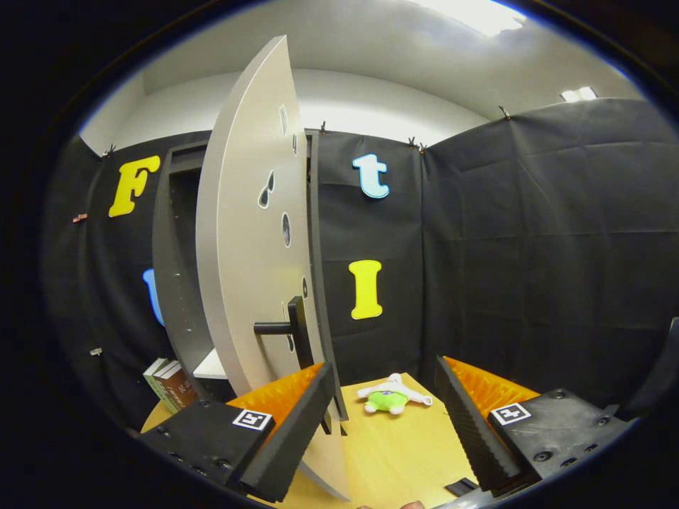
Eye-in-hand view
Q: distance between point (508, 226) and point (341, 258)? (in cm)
88 centimeters

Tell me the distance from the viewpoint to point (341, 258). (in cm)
126 centimeters

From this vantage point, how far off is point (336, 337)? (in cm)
125 centimeters

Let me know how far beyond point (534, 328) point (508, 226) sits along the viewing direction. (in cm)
15 centimeters

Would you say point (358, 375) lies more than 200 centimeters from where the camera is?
no

